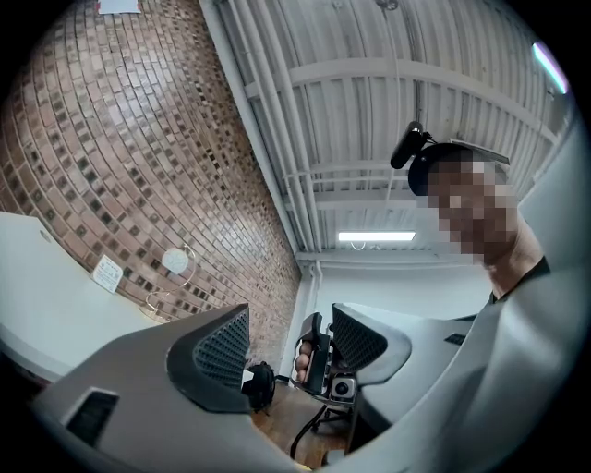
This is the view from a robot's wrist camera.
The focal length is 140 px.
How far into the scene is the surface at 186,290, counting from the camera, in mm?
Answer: 727 mm
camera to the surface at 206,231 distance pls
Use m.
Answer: 0.896 m
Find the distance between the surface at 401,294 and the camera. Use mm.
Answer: 2443 mm
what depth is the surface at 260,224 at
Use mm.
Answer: 1609 mm
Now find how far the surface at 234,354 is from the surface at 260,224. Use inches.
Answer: 62.7 in
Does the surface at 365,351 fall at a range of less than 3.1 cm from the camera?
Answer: No
